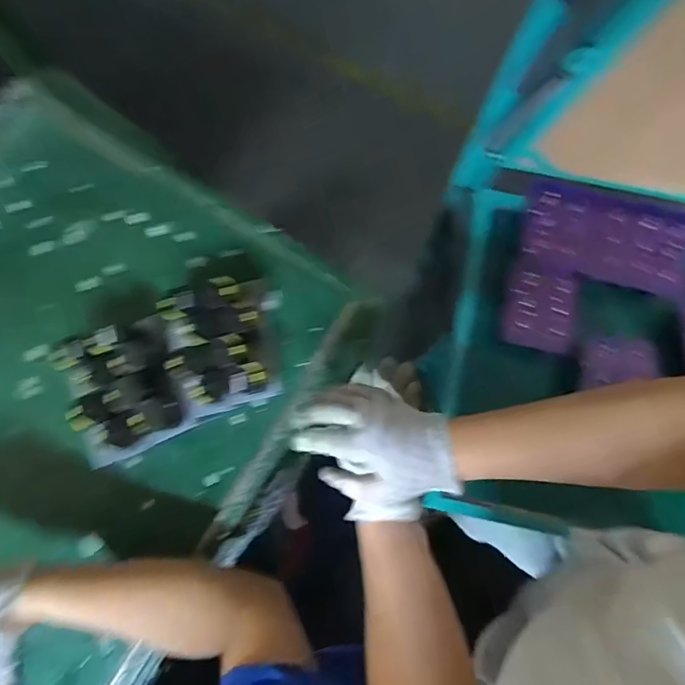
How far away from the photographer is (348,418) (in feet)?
1.303

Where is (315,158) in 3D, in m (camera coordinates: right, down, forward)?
(-0.060, -0.418, 1.022)

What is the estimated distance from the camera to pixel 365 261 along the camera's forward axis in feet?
3.587

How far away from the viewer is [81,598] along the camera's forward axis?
411mm

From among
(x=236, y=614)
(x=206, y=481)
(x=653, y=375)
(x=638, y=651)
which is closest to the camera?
(x=638, y=651)

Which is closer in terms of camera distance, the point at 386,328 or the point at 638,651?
the point at 638,651

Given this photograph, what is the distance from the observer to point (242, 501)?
495 millimetres

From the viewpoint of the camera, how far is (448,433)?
0.390 meters

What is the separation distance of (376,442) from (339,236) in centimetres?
76.0

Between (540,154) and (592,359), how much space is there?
1.066 feet

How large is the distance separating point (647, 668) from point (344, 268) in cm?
95.7

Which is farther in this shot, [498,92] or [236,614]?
[498,92]

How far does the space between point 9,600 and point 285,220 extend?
852mm

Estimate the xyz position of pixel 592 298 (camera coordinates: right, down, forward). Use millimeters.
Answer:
(401, -70, 721)

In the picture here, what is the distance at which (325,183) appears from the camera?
3.396 ft

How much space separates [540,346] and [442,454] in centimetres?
42.9

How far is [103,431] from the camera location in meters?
0.456

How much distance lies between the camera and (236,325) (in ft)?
1.558

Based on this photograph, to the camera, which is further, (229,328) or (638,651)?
(229,328)

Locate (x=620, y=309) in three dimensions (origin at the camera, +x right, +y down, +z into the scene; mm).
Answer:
(448, -54, 724)

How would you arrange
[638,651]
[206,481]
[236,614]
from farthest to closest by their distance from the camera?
1. [206,481]
2. [236,614]
3. [638,651]

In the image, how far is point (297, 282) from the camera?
1.776ft

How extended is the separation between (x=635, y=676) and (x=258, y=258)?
0.471 meters
